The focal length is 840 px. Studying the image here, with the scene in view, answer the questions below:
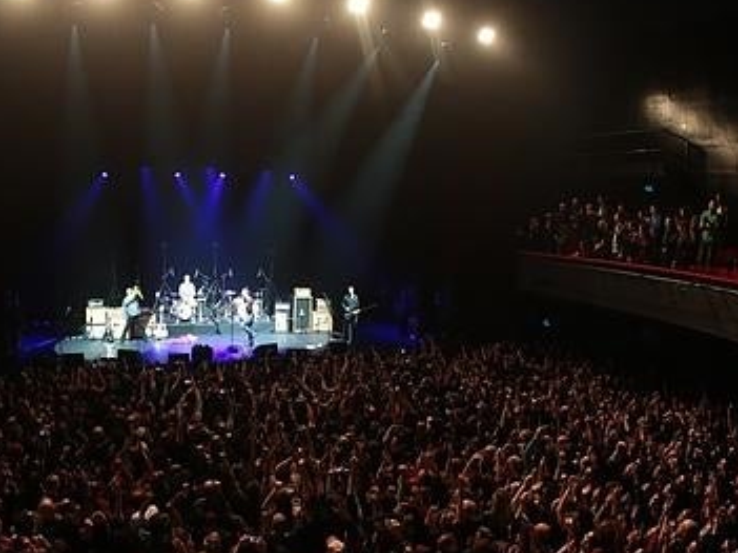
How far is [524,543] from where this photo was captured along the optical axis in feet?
18.5

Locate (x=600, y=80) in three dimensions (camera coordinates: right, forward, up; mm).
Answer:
(5571, 20741, 4738)

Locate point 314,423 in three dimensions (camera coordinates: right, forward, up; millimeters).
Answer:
(-608, 9212, -1622)

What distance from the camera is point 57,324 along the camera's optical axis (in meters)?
18.9

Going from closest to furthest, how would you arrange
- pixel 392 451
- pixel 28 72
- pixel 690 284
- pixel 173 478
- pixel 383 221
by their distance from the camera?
pixel 173 478
pixel 392 451
pixel 690 284
pixel 28 72
pixel 383 221

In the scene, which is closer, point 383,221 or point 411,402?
point 411,402

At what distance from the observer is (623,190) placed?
781 inches

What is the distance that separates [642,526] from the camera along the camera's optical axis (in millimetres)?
7103

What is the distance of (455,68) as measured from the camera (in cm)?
2069

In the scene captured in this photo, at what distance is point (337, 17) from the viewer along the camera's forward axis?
18444 mm

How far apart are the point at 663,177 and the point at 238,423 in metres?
12.9

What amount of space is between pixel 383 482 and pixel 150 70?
14601 mm

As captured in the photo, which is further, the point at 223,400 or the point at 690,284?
the point at 690,284

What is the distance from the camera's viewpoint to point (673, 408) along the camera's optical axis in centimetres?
1143

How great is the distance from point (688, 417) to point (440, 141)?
12262mm

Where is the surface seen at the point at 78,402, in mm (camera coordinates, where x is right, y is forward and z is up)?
(-3412, 9614, -1486)

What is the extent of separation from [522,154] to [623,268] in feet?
25.2

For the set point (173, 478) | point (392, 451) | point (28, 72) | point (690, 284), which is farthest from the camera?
point (28, 72)

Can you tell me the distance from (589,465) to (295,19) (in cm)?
1329

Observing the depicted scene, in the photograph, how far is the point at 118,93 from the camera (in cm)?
1923

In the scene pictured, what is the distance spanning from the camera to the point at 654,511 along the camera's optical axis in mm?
7232

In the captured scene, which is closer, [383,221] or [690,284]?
[690,284]

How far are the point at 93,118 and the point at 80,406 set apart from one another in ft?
38.7
